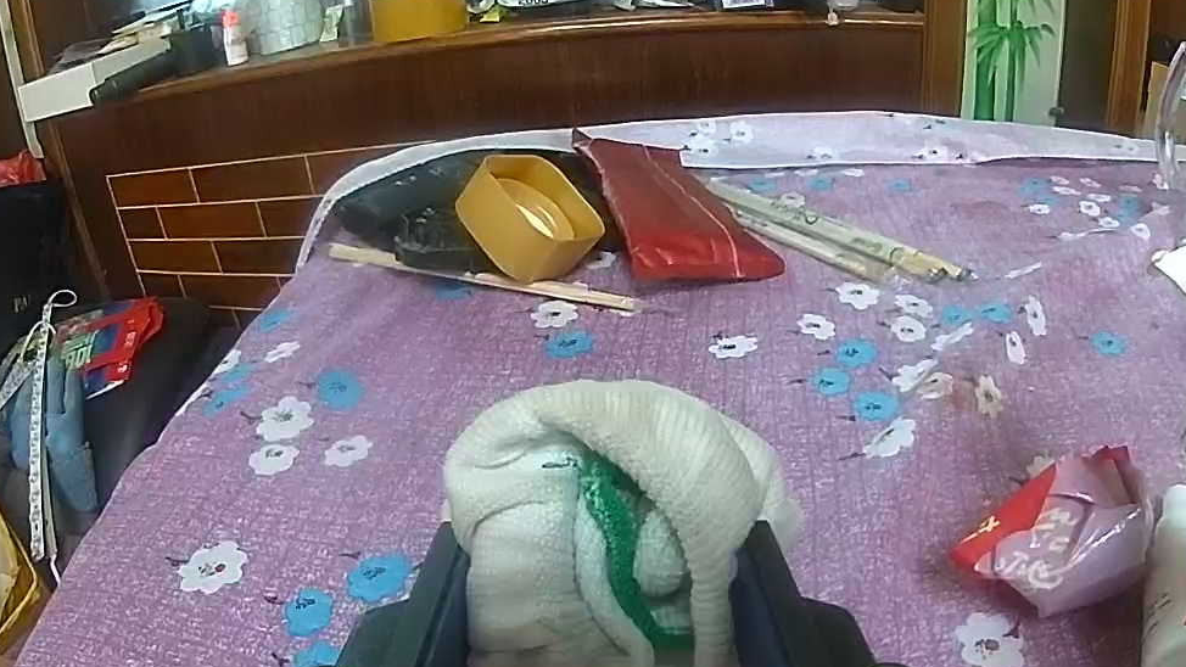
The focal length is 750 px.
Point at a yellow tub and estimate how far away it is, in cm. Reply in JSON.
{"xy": [527, 218], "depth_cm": 39.7}
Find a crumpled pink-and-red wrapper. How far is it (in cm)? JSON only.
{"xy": [1063, 534], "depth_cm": 17.4}
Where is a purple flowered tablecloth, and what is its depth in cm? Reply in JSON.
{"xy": [491, 364], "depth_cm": 33.0}
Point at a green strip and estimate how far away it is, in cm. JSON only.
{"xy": [620, 545], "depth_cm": 10.2}
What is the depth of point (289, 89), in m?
0.76
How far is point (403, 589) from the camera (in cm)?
22.2
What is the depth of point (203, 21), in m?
0.80
